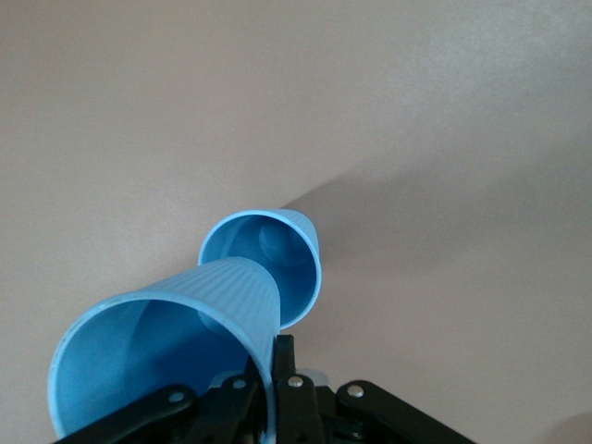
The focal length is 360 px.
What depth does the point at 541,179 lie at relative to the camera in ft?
0.97

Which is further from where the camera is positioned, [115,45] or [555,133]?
[115,45]

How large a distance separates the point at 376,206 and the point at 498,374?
0.643 ft

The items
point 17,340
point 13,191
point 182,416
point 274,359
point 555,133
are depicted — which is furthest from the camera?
point 17,340

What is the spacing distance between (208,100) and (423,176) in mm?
205

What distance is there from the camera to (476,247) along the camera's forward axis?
1.035ft

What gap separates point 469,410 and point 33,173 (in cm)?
49.9

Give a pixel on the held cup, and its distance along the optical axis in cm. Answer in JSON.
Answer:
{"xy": [175, 343], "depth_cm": 19.4}

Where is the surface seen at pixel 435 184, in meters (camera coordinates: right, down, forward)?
(0.119, -0.034, 0.311)

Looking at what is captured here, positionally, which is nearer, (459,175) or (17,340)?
(459,175)

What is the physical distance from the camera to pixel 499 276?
316 millimetres

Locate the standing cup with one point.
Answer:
(269, 263)

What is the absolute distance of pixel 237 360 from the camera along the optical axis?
0.20 meters

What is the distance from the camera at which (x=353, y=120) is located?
1.025 feet

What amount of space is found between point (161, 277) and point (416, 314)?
256 mm

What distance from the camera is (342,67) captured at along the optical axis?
1.002 feet

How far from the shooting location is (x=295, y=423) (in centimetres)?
9.0

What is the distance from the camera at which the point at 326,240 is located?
0.34m

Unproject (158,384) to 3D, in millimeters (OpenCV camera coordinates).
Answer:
(-68, 78, 173)
